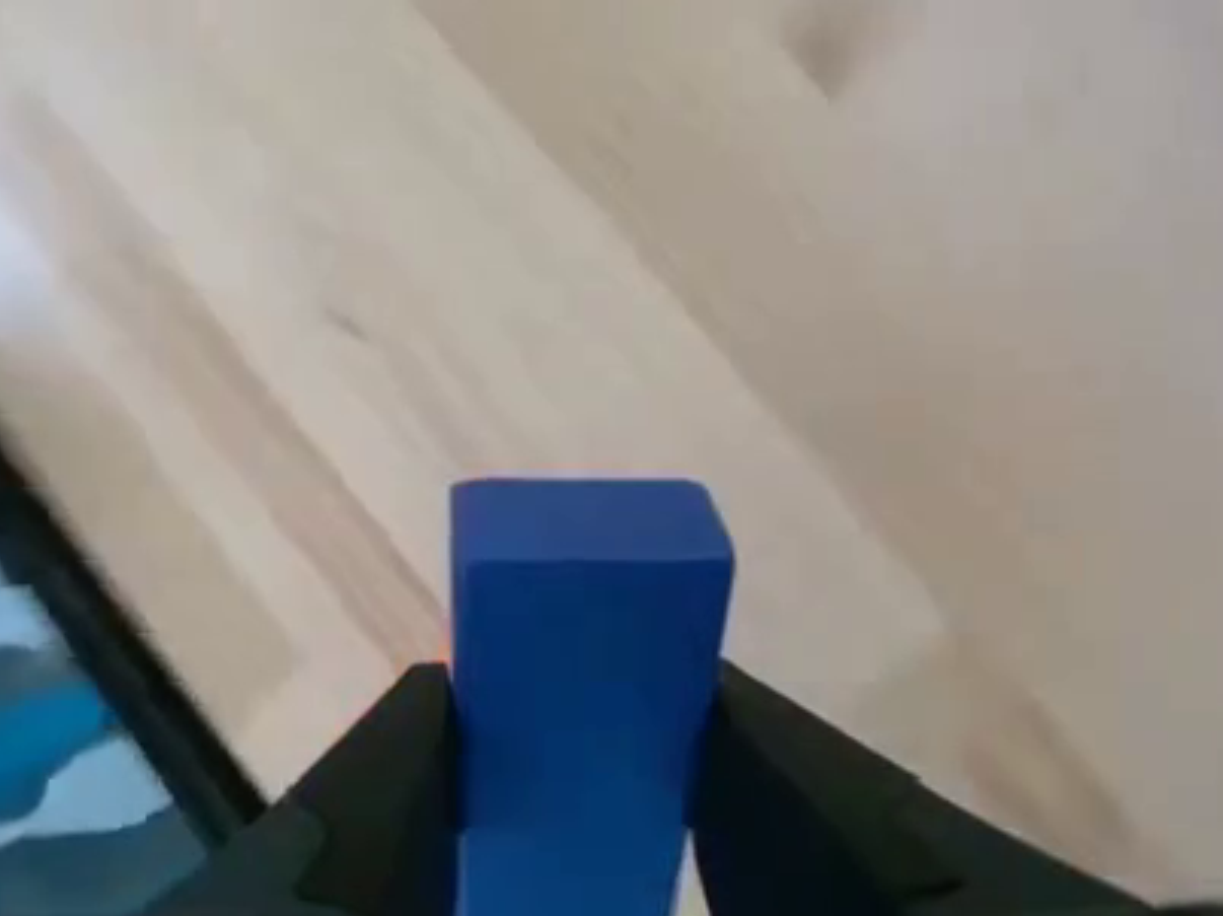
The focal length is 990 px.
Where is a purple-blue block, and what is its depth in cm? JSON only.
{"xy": [591, 558], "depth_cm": 8.3}
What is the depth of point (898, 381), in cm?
18.8
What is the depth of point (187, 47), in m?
0.251
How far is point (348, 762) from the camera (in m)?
0.079
